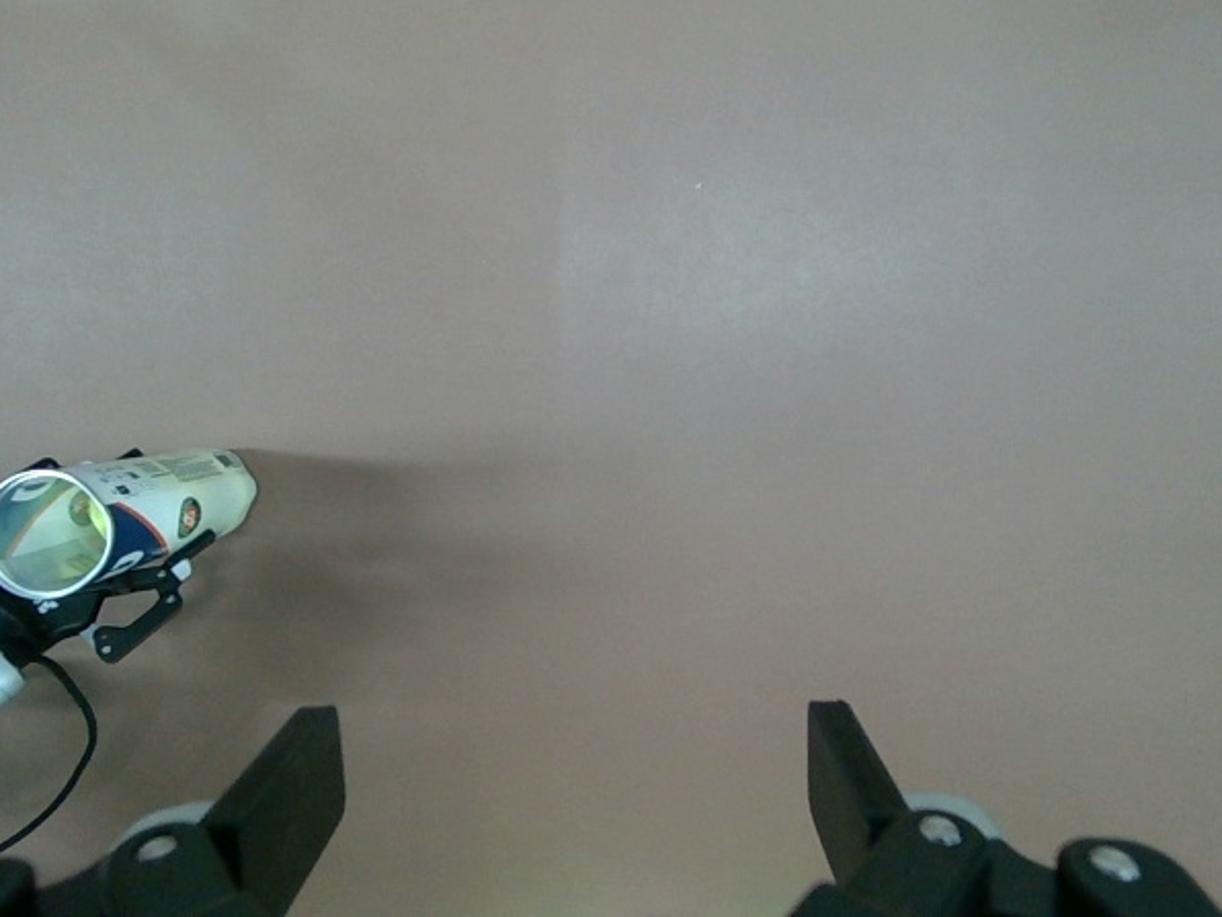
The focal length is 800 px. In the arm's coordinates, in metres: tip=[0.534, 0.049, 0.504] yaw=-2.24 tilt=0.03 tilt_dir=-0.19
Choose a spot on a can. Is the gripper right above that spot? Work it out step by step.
Can: at (121, 517)
Going straight down, the gripper lands at: (616, 443)
Error right in the picture ≈ -0.289 m
Error up in the picture ≈ -0.018 m
Picture right, in the arm's axes = (cos(yaw), sin(yaw)) = (cos(-2.24), sin(-2.24)) = (-0.620, -0.784)
Picture up, in the arm's axes = (-sin(yaw), cos(yaw)) = (0.784, -0.620)
Move = error right * picture right + error up * picture up = -0.289 * (-0.620, -0.784) + (-0.018) * (0.784, -0.620) = (0.165, 0.238) m
Goal = tip + move = (0.534, 0.049) + (0.165, 0.238) = (0.699, 0.287) m
Length of the move = sqrt(0.165^2 + 0.238^2) = 0.290 m
Lined up (within 0.02 m)? 0.290 >= 0.02, so no
